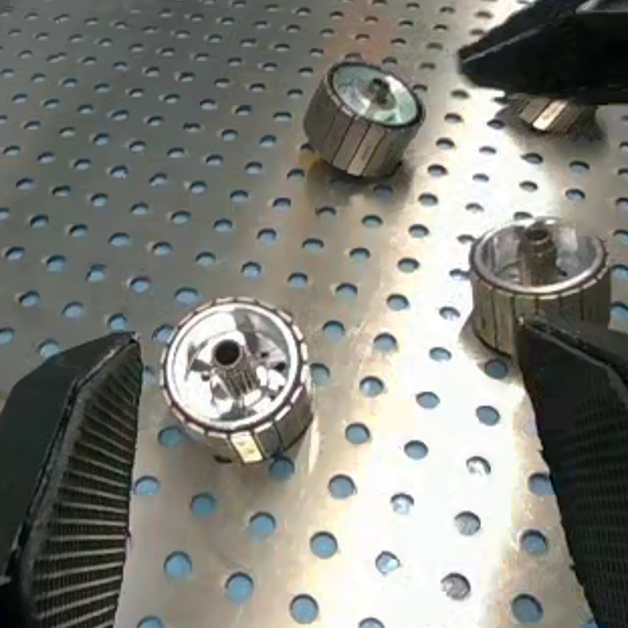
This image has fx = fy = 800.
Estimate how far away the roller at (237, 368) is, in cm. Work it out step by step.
Actual size ≈ 4.2 cm
Edge pixels: (237, 299), (237, 459)
Size in the image = 459 - 299 = 160 px
Depth = focal length · actual size / size in the image = 800 · 4.2 / 160 = 21.0 cm
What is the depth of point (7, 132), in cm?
30.6
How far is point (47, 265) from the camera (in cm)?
26.1
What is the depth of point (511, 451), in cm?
20.1
